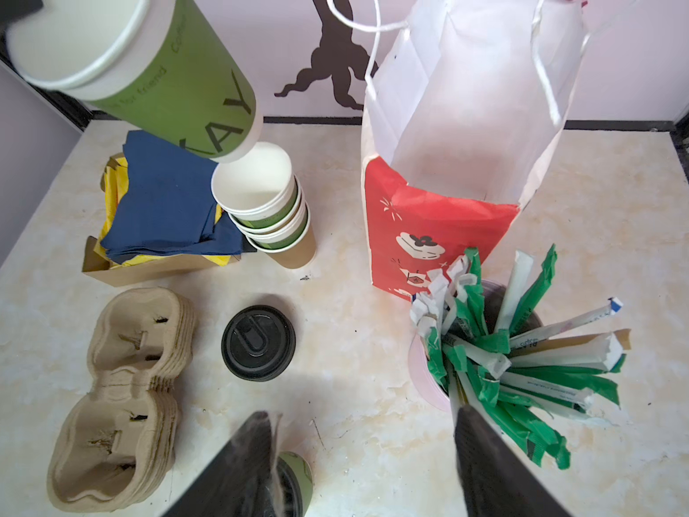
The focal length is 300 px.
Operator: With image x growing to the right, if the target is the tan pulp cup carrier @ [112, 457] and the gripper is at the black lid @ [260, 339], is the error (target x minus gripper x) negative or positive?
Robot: negative
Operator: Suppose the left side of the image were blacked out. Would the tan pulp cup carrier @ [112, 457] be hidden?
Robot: yes
